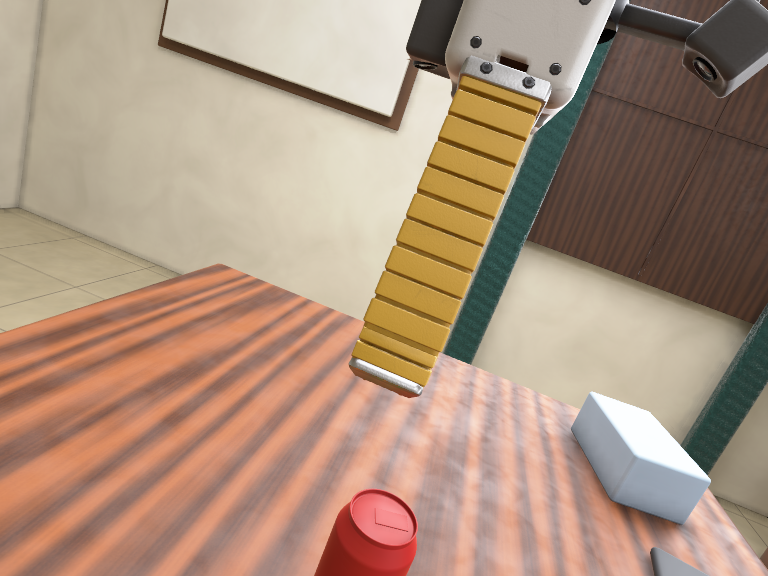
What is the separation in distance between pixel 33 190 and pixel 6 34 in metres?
0.865

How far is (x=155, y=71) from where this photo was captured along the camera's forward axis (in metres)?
2.618

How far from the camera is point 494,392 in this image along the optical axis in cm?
85.9

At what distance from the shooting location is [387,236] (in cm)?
256.4

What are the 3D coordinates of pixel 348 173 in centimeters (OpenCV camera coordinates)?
(-18.9, -60.9, 253.0)

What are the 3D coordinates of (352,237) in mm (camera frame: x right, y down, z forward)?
(-172, -277, 2604)

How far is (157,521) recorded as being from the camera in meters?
0.391

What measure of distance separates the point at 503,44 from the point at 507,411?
0.717 meters

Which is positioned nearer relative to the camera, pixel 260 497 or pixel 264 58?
pixel 260 497

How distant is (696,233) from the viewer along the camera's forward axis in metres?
2.191

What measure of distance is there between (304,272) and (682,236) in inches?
75.17

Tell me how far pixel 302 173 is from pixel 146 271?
42.79 inches

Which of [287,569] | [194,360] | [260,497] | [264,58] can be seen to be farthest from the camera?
[264,58]

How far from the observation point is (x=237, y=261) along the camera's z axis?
277.3 centimetres

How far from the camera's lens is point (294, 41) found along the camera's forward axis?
7.770 ft

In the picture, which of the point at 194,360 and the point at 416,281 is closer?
the point at 416,281

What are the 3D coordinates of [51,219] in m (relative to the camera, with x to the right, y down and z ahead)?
(-2.072, -0.427, 2.963)

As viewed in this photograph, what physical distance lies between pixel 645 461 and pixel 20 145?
3.538 meters

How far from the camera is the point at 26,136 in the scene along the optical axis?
2868 mm

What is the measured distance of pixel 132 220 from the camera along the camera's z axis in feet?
9.355

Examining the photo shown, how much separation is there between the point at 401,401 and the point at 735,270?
2.189 m

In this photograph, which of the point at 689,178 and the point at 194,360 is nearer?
the point at 194,360

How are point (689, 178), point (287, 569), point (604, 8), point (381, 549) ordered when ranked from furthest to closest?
point (689, 178) > point (287, 569) > point (381, 549) > point (604, 8)
